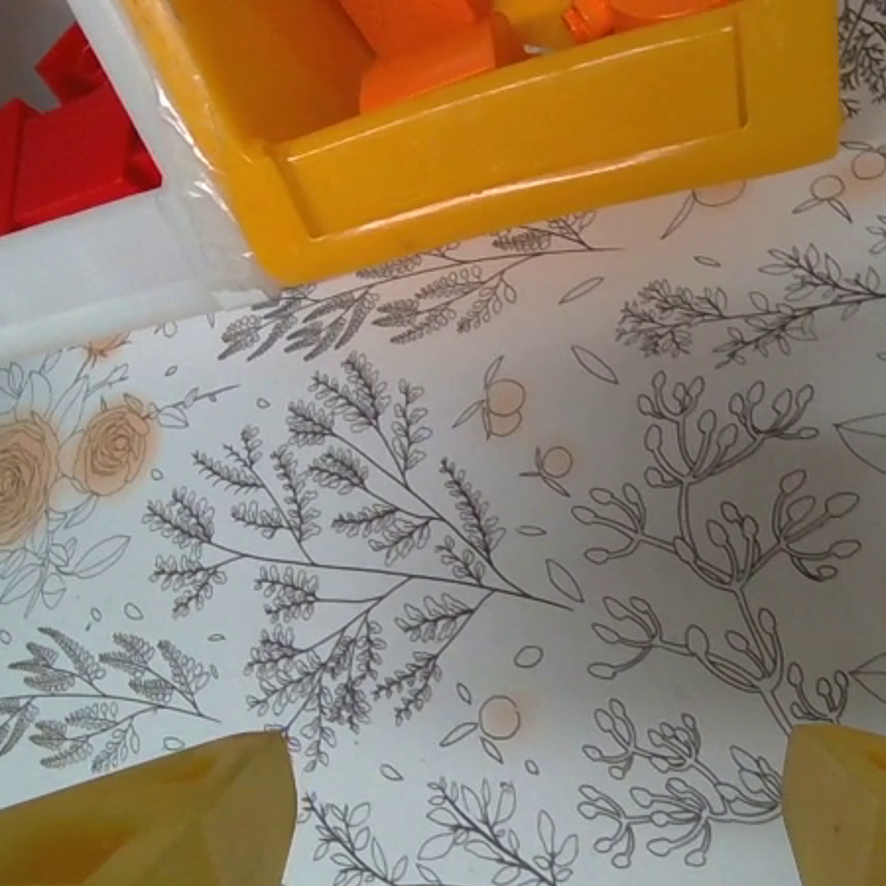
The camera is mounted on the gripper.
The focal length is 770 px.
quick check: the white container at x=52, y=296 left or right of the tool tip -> Left.
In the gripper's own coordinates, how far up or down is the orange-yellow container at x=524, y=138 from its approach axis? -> Up: 6.8 cm.
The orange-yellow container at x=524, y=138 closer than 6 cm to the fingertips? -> No.
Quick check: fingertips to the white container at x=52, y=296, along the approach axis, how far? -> ~11.1 cm.
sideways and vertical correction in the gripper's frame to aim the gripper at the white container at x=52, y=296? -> Left: 11.2 cm, up: 3.3 cm.
